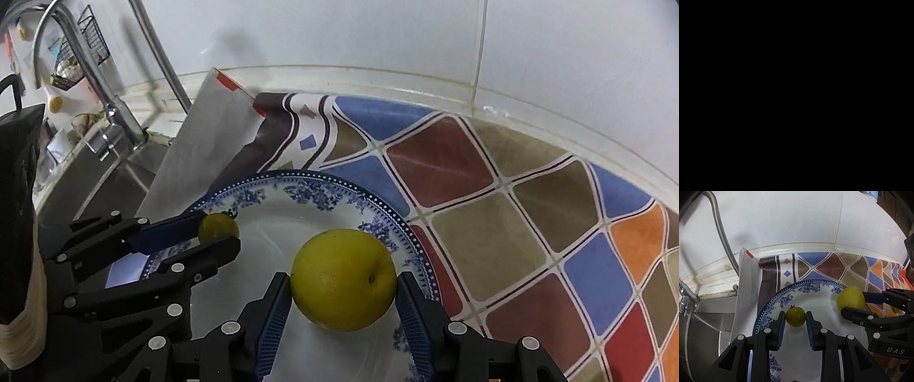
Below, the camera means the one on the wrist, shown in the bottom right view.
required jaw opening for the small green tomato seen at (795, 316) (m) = 0.029
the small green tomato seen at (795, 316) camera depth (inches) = 4.4
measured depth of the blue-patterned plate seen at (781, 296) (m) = 0.159
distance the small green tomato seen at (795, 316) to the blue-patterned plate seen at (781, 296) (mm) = 58
